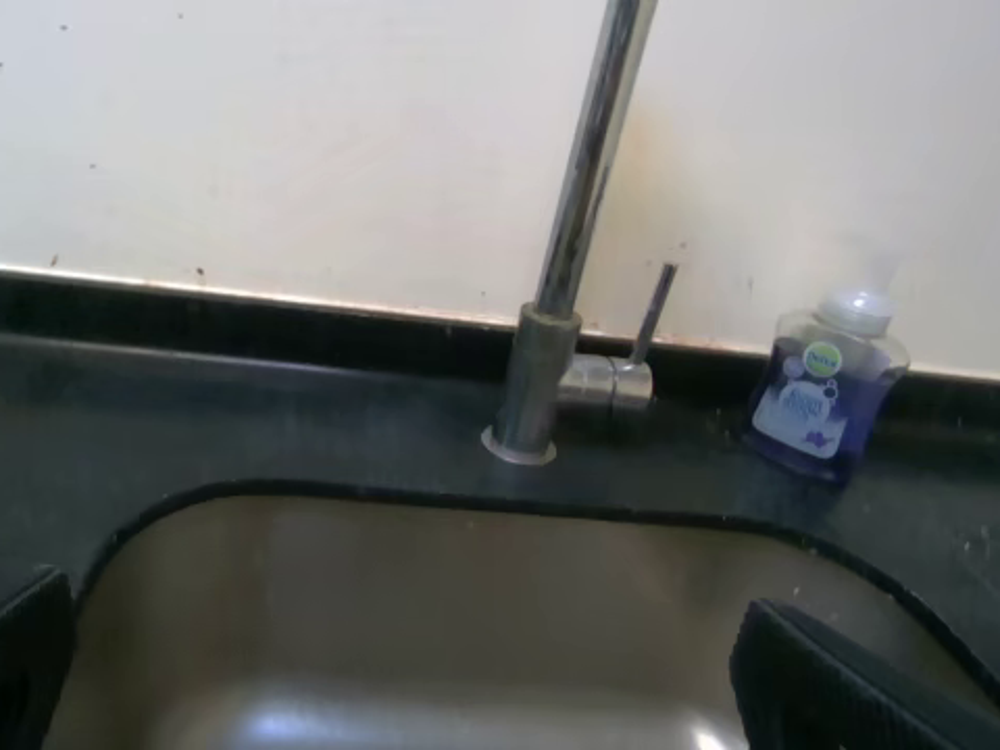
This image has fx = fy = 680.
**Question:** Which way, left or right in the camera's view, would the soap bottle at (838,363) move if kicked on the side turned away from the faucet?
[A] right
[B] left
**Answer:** B

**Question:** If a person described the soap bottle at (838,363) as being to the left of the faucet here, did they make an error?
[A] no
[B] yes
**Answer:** B

